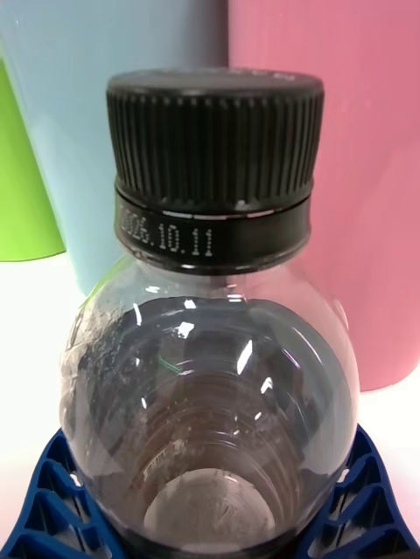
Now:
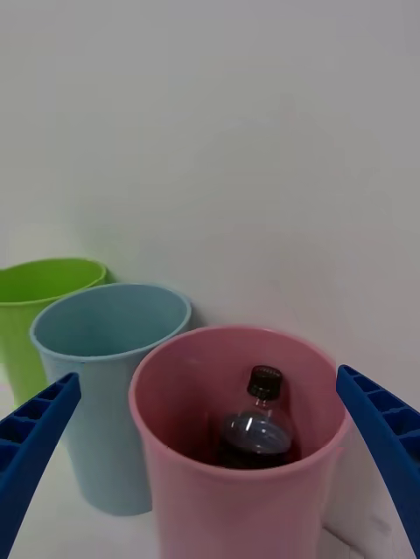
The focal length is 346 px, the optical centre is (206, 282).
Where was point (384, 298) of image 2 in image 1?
out of view
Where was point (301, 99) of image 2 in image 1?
out of view
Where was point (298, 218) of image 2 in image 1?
out of view
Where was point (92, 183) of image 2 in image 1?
out of view
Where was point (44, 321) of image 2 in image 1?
out of view
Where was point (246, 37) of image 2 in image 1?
out of view
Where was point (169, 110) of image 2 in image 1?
out of view
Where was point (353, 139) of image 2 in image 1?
out of view
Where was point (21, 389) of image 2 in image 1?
out of view
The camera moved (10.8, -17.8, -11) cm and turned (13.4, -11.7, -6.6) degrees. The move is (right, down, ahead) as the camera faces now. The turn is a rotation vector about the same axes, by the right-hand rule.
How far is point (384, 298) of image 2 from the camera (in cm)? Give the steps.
Match in image 1: out of view, so can't triangulate
Estimated depth ~ 26.2 cm
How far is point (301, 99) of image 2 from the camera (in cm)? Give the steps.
Match in image 1: out of view, so can't triangulate
Estimated depth ~ 25.7 cm
